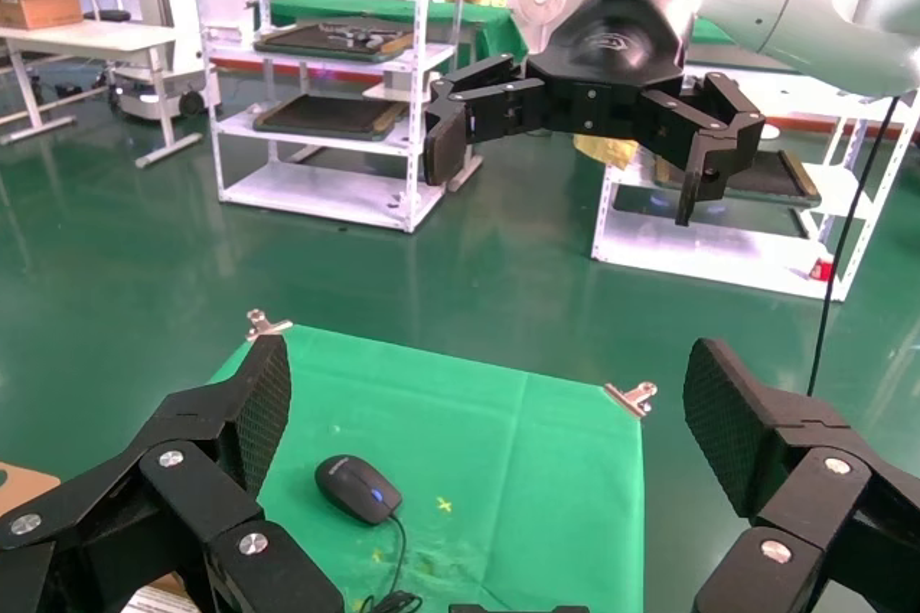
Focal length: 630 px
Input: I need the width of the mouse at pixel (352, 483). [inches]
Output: about 2.2 inches
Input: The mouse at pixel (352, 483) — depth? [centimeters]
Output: about 67.0 centimeters
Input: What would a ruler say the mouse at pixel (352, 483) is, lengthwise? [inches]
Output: about 3.6 inches
